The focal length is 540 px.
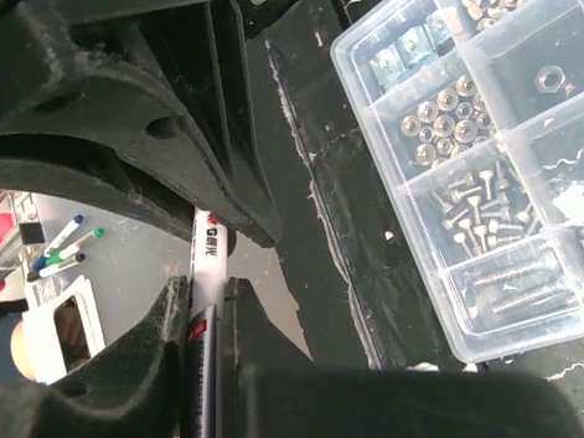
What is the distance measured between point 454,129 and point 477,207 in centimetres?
4.4

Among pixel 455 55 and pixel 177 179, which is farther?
pixel 455 55

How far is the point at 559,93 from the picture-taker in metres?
0.261

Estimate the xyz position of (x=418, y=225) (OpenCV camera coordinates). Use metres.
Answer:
(0.068, 0.004, 0.304)

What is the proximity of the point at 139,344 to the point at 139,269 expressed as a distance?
0.469 m

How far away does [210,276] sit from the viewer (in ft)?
0.465

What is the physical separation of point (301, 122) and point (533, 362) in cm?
21.8

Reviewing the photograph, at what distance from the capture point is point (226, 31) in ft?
0.515

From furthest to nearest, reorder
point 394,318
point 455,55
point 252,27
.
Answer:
point 252,27 → point 394,318 → point 455,55

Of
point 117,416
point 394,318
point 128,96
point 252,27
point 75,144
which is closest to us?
point 117,416

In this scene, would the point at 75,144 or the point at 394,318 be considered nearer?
the point at 75,144

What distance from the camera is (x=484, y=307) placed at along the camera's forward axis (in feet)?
0.919

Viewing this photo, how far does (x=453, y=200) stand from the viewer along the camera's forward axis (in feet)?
0.968

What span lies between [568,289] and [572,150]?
6.4 centimetres

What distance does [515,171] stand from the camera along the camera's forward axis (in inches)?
10.82

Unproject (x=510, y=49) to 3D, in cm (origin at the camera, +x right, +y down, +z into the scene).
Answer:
(10.6, -8.3, 27.5)

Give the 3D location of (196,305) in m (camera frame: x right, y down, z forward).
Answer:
(-0.023, 0.021, 0.129)

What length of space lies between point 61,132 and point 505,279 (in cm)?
23.7

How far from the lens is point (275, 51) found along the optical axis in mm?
417

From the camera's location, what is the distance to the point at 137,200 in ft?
0.463

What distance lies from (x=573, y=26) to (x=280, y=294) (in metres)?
0.259

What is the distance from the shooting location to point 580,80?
0.836 feet

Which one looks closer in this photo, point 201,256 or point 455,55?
point 201,256
